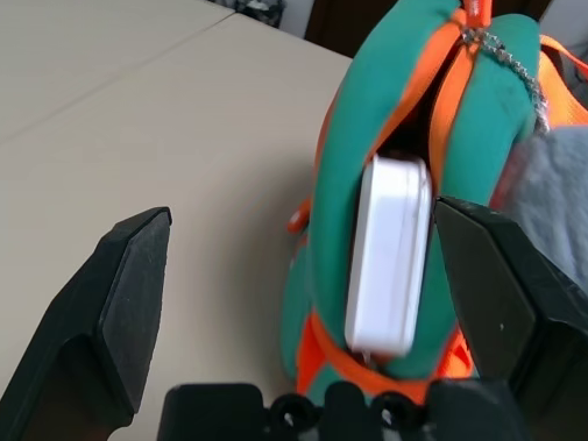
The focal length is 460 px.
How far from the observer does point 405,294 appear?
0.643 ft

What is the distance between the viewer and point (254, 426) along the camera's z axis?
6.3cm

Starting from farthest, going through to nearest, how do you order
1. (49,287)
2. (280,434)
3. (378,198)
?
(49,287) > (378,198) > (280,434)

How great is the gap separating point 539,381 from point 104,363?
0.252 feet

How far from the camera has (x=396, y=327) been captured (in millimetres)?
199

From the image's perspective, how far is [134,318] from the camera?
0.094 meters

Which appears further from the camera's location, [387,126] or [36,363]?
[387,126]

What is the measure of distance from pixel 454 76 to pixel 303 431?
0.171 metres

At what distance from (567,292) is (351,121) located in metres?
0.130

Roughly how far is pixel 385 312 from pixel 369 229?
3.6cm

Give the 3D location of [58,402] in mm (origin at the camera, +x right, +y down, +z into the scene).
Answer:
(-37, 29, 72)

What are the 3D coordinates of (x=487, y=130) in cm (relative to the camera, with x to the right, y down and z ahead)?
(7.6, -3.6, 18.4)

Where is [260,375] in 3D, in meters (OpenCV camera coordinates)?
(-0.024, 0.108, 0.326)

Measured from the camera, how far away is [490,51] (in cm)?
19.5

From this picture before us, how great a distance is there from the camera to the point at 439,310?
20.2 centimetres

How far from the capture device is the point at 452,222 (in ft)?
0.377

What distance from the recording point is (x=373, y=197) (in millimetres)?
189

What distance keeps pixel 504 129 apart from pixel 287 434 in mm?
163

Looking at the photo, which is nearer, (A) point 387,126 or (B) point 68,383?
(B) point 68,383

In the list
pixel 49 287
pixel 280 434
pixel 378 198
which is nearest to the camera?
pixel 280 434

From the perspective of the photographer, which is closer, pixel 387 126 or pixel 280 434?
pixel 280 434

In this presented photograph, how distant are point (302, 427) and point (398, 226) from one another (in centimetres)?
13.5

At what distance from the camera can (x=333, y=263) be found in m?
0.210
